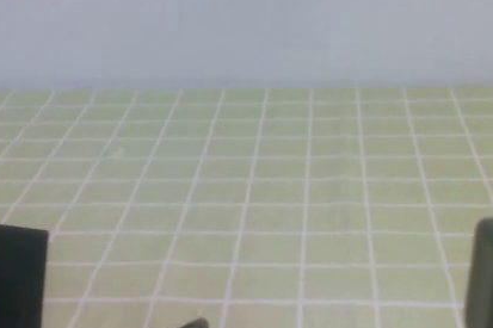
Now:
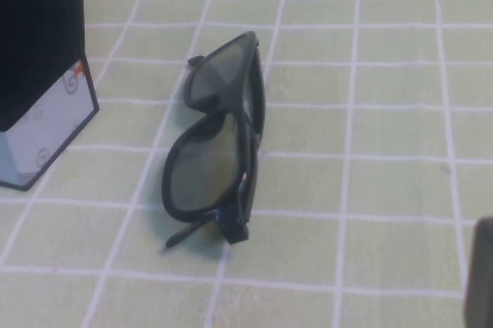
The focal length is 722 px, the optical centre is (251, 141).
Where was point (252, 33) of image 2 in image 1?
[203, 320]
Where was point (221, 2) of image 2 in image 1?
[174, 273]
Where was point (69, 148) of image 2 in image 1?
out of view
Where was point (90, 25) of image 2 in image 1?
[46, 299]
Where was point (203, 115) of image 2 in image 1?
out of view
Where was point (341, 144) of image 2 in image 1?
out of view
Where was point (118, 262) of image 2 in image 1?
out of view
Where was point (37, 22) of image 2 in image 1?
out of view
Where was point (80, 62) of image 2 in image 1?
out of view
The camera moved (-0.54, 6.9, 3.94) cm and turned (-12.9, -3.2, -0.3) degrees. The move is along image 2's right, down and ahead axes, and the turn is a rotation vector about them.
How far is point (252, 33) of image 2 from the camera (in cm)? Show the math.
In image 1: (203, 320)
Lens distortion: small
Corrected for the turn = (203, 320) rotated by (12.9, 3.2, 0.3) degrees = (244, 154)
Disparity in y = 154 - 33 = 121 px
Pixels from centre = 154 - 141 = 13 px
Depth = (focal length * move down - pixels from centre * move ahead) / disparity = (722 * 6.9 - 13 * 3.94) / 121 = (4981.8 - 51.22) / 121 = 4930.58 / 121 = 40.7 cm
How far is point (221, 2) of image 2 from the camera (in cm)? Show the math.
In image 1: (174, 273)
Lens distortion: small
Corrected for the turn = (174, 273) rotated by (12.9, 3.2, 0.3) degrees = (215, 108)
Disparity in y = 108 - 2 = 106 px
Pixels from centre = 108 - 141 = -33 px
Depth = (focal length * move down - pixels from centre * move ahead) / disparity = (722 * 6.9 - (-33) * 3.94) / 106 = (4981.8 - (-130.02)) / 106 = 5111.82 / 106 = 48.2 cm
